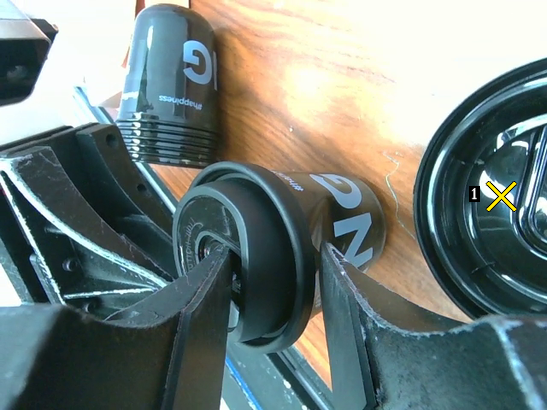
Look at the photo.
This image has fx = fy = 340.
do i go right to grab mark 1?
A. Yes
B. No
A.
